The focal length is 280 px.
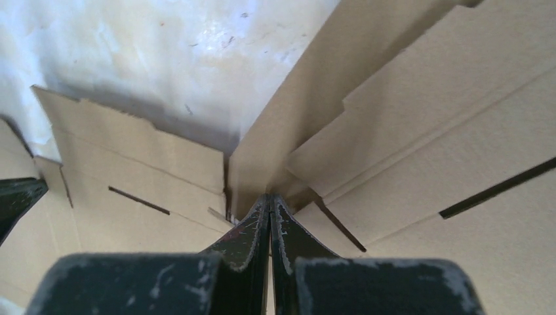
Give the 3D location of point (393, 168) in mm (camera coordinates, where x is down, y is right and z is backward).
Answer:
(4, 49, -122)

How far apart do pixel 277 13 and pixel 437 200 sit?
10.4 cm

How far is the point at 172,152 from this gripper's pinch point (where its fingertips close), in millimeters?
61

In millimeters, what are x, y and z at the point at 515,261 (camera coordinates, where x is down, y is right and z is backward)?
(45, 104, -123)

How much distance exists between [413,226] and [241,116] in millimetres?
97

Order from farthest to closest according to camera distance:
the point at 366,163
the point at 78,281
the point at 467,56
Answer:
the point at 366,163
the point at 467,56
the point at 78,281

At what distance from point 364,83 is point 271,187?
0.231 ft

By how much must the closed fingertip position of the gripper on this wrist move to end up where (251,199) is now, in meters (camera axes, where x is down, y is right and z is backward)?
(0.002, -0.011, -0.007)

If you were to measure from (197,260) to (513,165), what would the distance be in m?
0.124

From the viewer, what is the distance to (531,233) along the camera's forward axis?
4.55 inches

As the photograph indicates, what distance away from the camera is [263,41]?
12.1 centimetres

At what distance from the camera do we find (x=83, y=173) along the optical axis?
0.193 m

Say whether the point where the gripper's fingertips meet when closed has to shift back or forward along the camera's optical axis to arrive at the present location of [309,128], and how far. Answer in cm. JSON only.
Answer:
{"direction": "back", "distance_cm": 2.5}

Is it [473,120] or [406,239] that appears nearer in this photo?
[473,120]

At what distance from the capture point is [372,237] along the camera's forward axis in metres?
0.141

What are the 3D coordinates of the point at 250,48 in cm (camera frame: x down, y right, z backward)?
(-4.9, -1.2, -12.4)

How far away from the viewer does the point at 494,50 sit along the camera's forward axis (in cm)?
9.2

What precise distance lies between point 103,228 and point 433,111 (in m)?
0.233

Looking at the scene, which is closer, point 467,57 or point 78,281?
point 78,281

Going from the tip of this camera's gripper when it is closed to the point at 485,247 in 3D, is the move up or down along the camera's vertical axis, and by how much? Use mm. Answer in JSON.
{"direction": "down", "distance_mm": 18}

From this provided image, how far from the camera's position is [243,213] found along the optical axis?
0.533ft

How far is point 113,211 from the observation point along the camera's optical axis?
0.662 ft

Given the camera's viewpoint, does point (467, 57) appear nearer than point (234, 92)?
Yes

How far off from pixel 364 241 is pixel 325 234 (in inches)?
0.79

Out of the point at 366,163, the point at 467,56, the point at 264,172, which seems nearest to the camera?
the point at 467,56

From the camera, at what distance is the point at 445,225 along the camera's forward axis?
12.6cm

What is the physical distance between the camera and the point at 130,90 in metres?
0.155
